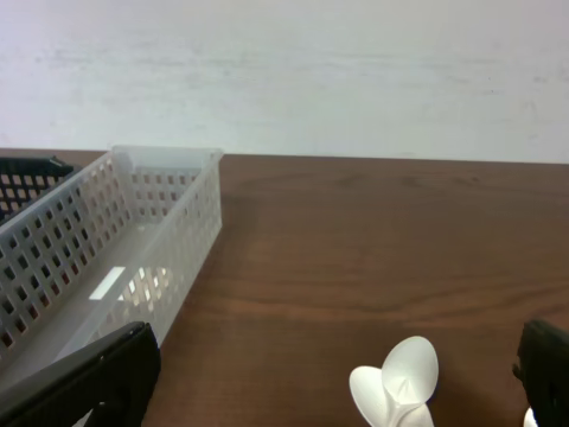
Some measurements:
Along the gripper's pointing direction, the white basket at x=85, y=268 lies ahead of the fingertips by 230 mm.
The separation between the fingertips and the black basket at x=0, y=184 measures 441 mm.
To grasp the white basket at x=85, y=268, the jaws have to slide left.
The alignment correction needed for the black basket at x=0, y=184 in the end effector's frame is 332 mm left and 62 mm down.
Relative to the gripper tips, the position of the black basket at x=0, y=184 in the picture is higher.
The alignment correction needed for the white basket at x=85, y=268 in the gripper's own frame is 231 mm left and 126 mm down.
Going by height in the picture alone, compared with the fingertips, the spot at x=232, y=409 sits lower.
